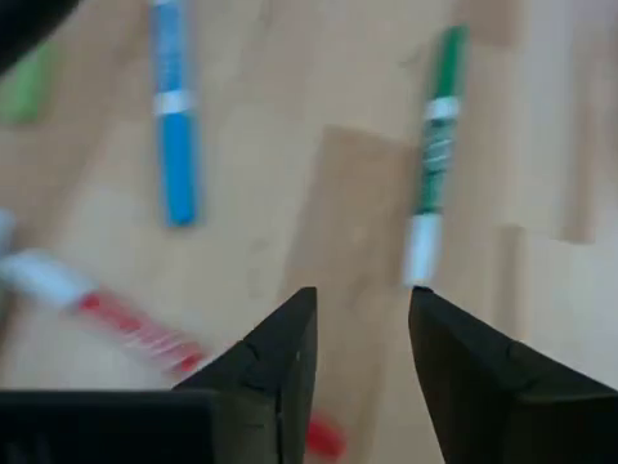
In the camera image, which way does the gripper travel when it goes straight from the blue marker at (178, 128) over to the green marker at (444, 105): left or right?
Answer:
right
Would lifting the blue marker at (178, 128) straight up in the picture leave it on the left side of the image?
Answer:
yes
